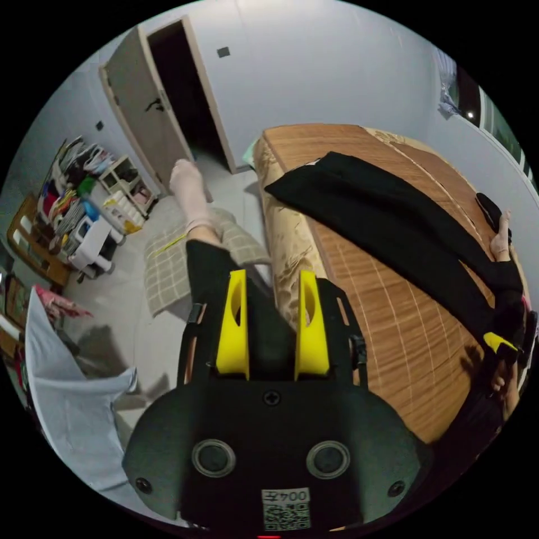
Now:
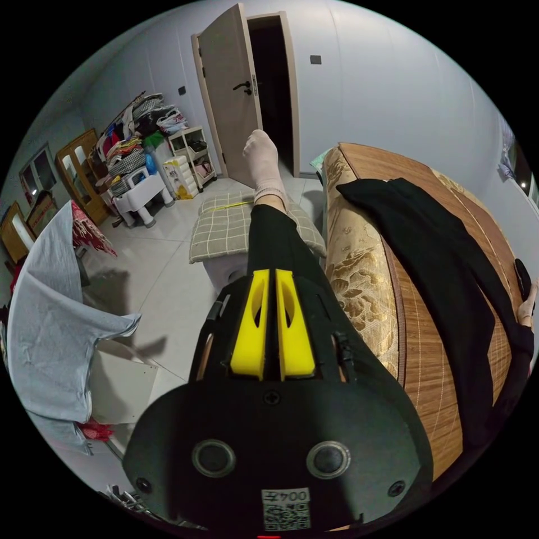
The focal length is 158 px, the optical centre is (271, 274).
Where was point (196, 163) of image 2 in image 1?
[133, 193]
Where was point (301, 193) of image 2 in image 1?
[242, 190]
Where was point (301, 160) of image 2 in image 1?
[233, 154]
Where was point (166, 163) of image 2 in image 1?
[105, 204]
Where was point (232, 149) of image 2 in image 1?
[163, 167]
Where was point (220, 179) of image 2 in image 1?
[162, 200]
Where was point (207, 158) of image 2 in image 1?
[142, 183]
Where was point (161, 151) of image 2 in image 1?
[97, 194]
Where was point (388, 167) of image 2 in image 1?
[317, 143]
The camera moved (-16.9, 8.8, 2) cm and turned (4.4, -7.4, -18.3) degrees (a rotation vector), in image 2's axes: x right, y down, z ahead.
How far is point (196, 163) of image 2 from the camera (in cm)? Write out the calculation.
Match in image 1: (133, 193)
Lens distortion: too large to triangulate
Depth by eye ≈ 170.7 cm
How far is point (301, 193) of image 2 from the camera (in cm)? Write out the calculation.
Match in image 1: (242, 190)
Lens distortion: too large to triangulate
Depth by eye ≈ 176.6 cm
